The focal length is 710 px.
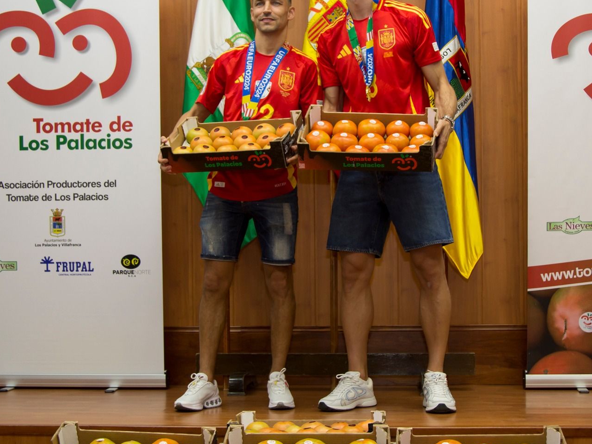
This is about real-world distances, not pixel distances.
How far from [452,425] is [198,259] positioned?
5.32ft

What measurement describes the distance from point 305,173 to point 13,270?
4.69 ft

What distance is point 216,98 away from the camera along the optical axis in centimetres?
295

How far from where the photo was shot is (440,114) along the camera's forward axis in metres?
2.65

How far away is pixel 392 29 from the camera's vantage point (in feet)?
8.70

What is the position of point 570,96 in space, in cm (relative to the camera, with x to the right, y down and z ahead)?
(121, -55, 305)

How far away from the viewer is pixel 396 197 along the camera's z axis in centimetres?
265

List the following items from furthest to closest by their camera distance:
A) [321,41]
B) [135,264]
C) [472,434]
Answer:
[135,264]
[321,41]
[472,434]

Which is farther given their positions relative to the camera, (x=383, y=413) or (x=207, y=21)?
(x=207, y=21)

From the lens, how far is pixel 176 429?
2521 mm

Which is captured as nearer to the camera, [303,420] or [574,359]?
[303,420]

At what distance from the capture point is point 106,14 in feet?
10.8

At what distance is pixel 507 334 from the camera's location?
11.2ft

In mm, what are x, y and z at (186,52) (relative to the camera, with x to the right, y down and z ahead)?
(-550, -853, 3588)

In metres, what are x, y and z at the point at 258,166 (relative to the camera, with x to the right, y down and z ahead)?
(-0.13, -0.20, 2.50)

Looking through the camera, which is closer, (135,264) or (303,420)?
(303,420)

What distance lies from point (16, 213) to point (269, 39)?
1.47m

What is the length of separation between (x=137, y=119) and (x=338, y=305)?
1.27 meters

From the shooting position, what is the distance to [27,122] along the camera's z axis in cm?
336

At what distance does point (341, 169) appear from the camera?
2.47 m

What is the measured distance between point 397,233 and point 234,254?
2.27 feet

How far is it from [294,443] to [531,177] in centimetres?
164

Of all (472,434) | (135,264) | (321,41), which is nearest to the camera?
(472,434)
